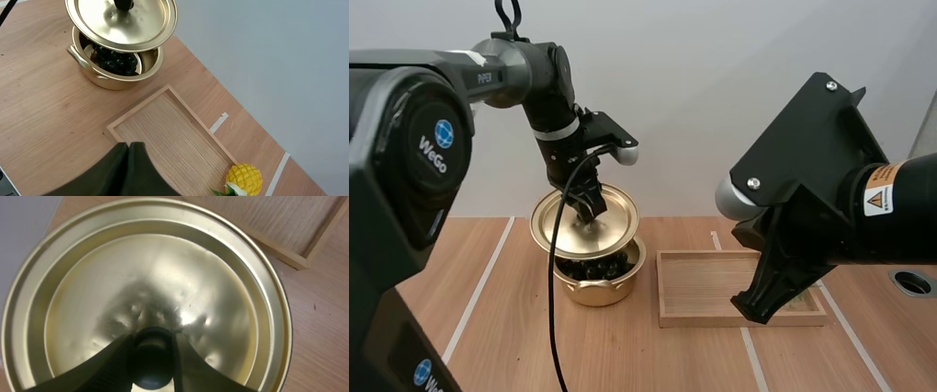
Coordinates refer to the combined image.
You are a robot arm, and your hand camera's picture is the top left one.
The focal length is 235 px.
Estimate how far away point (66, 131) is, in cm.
36.9
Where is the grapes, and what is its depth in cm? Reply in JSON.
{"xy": [116, 61], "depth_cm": 41.0}
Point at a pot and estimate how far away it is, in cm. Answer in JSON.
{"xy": [104, 77], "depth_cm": 37.8}
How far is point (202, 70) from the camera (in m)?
0.566
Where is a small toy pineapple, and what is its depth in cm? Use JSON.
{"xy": [238, 188], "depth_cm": 36.6}
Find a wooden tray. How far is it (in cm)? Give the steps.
Pixel: (167, 139)
Endpoints: (136, 105), (210, 188)
Span in pixels = √((210 - 136)² + (188 - 105)²) = 111 px
True span ≈ 19.4 cm
Depth = focal length × true span / span in pixels = 235 × 19.4 / 111 = 41.1 cm
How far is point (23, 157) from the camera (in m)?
0.327
